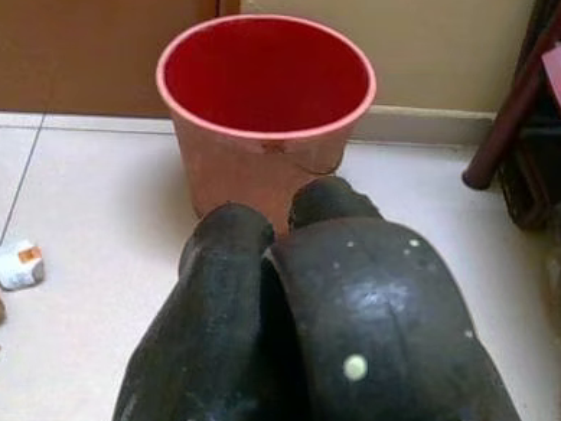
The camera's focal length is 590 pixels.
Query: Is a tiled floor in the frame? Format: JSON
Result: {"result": true}
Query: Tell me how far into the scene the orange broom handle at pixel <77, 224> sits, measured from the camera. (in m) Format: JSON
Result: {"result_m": null}
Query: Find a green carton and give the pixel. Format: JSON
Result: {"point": null}
